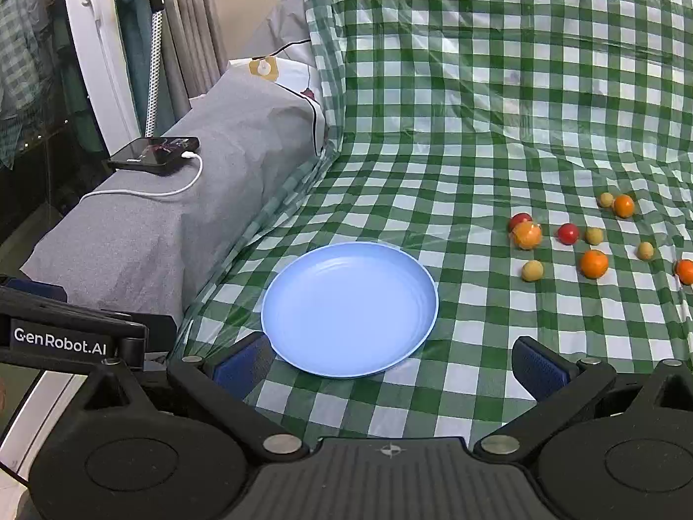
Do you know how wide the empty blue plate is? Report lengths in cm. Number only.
19.7
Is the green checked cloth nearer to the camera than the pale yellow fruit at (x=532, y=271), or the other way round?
pale yellow fruit
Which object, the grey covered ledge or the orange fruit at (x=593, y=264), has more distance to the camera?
orange fruit
